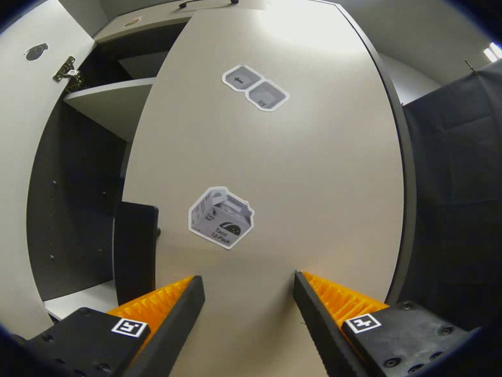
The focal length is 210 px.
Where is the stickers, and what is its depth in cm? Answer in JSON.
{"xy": [220, 217], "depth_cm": 14.4}
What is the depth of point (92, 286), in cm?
33.2
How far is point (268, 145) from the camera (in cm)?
15.3
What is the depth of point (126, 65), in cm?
35.5
